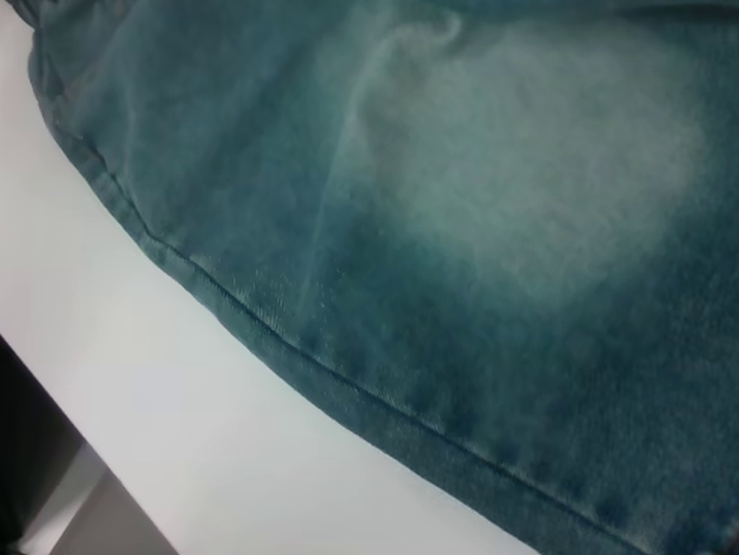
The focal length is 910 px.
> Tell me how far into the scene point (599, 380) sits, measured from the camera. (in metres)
About 0.265 m from the camera.
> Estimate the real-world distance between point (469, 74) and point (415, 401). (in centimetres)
Approximately 11.8 cm.
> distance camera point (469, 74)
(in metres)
Approximately 0.326 m.
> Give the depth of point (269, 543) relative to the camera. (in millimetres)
Depth: 327 mm.
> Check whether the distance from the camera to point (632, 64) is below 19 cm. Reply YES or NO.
NO.
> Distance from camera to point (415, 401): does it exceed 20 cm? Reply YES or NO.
YES.
